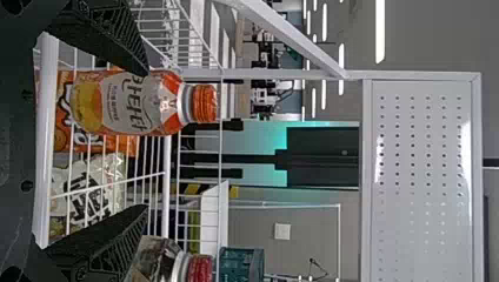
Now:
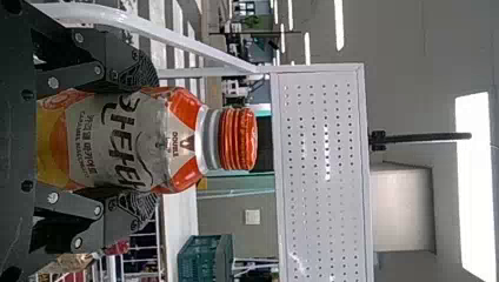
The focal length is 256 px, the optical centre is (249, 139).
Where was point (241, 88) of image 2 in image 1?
[270, 97]
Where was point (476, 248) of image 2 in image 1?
out of view
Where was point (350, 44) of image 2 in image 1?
[391, 56]
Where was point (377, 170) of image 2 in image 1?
hidden
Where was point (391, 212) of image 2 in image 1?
hidden
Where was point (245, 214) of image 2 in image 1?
[274, 228]
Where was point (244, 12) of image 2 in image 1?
hidden
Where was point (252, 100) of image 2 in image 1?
[279, 109]
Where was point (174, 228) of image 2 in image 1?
[209, 239]
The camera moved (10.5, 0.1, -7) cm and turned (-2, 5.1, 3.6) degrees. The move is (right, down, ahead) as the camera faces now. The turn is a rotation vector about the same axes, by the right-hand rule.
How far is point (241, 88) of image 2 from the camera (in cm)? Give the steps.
In image 1: (270, 97)
Lens distortion: small
Without the rotation = (270, 97) rotated by (2, -5.1, -3.6) degrees = (244, 87)
Parallax in x = 244 − 241 = 3 px, too small to triangulate
Depth ≈ 817.5 cm
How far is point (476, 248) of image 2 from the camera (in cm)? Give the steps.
In image 1: out of view, so can't triangulate
Depth ≈ 159.1 cm
